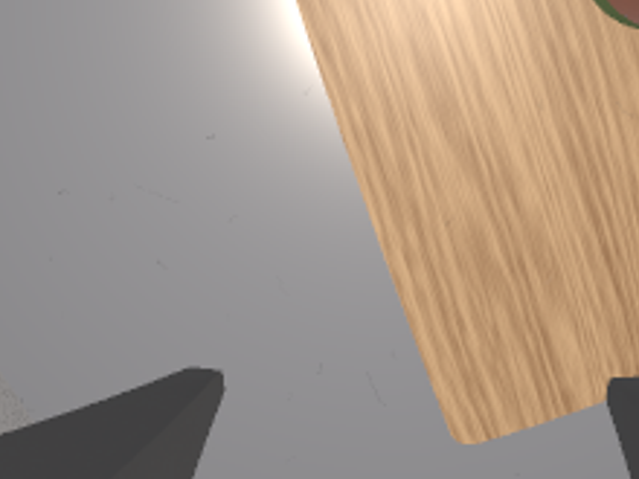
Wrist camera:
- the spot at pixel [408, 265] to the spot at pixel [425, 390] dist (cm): 5.7
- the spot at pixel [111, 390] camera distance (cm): 27.6
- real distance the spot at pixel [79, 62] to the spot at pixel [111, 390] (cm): 14.3
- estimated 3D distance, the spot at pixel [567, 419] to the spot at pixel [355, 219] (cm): 12.9
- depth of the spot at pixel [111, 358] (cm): 27.1
